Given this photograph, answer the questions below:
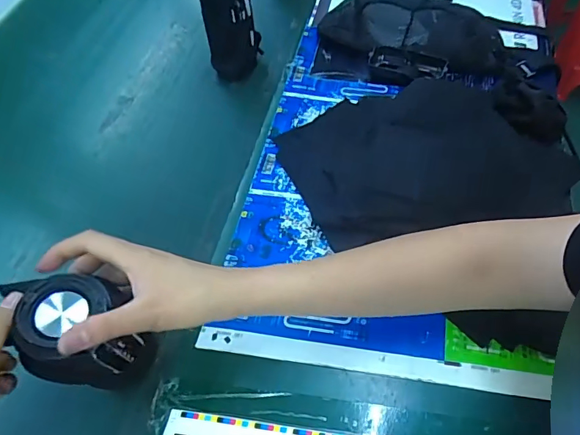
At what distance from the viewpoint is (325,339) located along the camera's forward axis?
1.398ft

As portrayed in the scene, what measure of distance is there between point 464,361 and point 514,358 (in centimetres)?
4.9

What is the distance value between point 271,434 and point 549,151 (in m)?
0.444

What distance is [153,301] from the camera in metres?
0.342

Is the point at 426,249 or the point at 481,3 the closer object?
the point at 426,249

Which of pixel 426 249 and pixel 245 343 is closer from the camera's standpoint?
pixel 426 249

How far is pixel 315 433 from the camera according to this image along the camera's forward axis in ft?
1.244

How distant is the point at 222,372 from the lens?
16.62 inches

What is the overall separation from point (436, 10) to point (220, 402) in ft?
1.886

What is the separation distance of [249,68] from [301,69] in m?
0.076

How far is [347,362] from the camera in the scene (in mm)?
411

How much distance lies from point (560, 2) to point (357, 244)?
1.287m

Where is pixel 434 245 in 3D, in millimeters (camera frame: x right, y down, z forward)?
(123, 24, 359)

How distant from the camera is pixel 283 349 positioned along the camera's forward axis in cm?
42.5

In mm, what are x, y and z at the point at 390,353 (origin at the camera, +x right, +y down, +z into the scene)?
(99, 132, 411)

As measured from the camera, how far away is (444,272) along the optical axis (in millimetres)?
353

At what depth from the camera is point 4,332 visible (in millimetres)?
325

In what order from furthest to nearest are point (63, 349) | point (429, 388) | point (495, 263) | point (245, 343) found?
point (245, 343) > point (429, 388) > point (495, 263) > point (63, 349)

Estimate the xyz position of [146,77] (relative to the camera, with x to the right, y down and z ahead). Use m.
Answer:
(-0.204, -0.203, 0.691)

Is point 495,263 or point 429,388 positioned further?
point 429,388

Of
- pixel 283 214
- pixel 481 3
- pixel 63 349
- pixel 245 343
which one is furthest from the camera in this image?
pixel 481 3

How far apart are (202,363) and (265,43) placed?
48.3cm

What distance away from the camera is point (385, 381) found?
39.6cm
